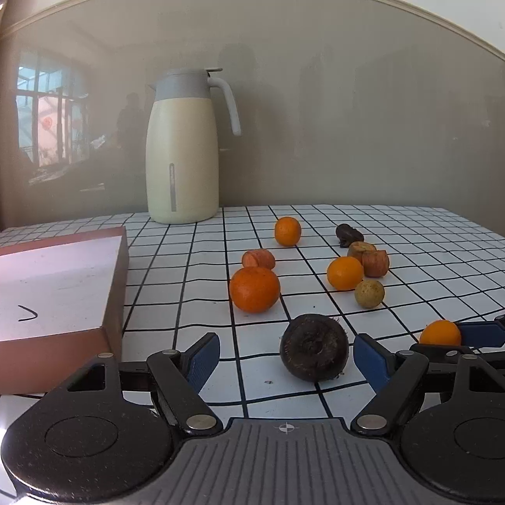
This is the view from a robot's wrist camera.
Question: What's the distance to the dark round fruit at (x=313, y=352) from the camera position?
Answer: 172 millimeters

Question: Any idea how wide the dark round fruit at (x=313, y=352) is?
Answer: 44 millimeters

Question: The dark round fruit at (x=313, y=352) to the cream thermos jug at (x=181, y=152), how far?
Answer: 391 millimeters

